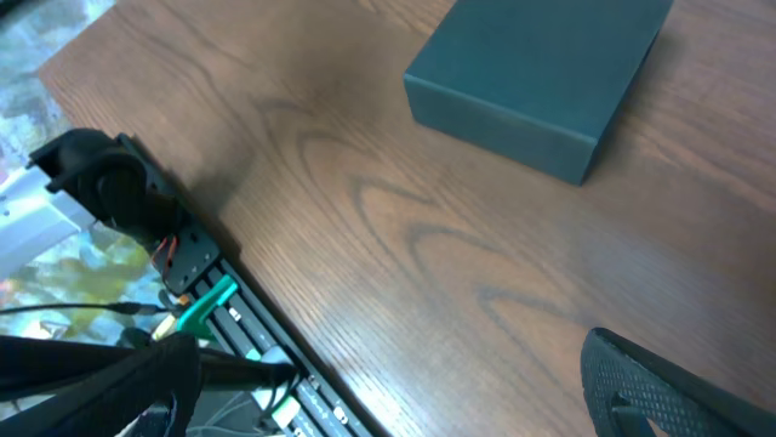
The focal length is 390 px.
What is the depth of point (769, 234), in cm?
34.7
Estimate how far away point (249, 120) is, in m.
0.554
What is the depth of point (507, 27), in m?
0.400
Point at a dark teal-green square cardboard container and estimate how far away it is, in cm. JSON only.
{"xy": [524, 68], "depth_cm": 37.5}
